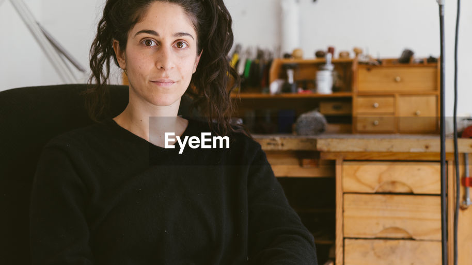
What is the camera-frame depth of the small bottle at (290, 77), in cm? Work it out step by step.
Opposite edges: (292, 65), (288, 93)
Actual span across the line of sight ≈ 10.3 cm
Apparent span = √((292 - 288)² + (93 - 65)²) = 28 px
Focal length ≈ 500 px
Distance from the camera = focal length · actual span / apparent span = 500 · 10.3 / 28 = 183.9 cm
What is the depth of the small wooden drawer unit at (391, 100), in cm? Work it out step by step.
Opposite edges: (353, 96), (439, 96)
Actual span across the line of sight ≈ 30.7 cm
Apparent span = 439 - 353 = 86 px
Distance from the camera = focal length · actual span / apparent span = 500 · 30.7 / 86 = 178.5 cm
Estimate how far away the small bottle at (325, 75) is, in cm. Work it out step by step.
Opposite edges: (326, 53), (325, 94)
Actual span across the line of sight ≈ 15.1 cm
Apparent span = √((326 - 325)² + (94 - 53)²) = 41 px
Distance from the camera = focal length · actual span / apparent span = 500 · 15.1 / 41 = 184.1 cm
